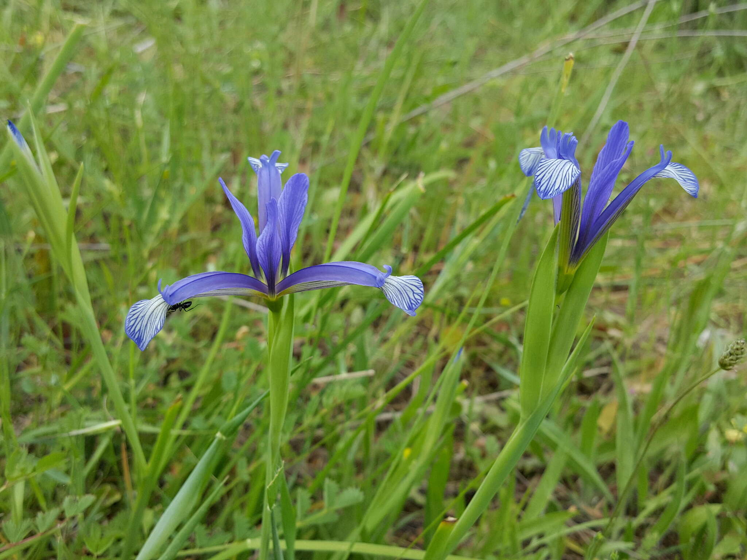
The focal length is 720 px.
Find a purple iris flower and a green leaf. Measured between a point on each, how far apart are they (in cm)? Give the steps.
Purple iris flower: pixel (268, 260), depth ≈ 17.1 cm
Green leaf: pixel (538, 329), depth ≈ 17.0 cm
Difference in the image plane ≈ 6.6 cm
Depth difference = 17.1 - 17.0 = 0.1 cm
Total distance = √(difference in the image plane² + depth difference²) = √(6.6² + 0.1²) = 6.6 cm
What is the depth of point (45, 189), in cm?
18.1
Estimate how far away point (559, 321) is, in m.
0.175
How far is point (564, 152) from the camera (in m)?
0.166
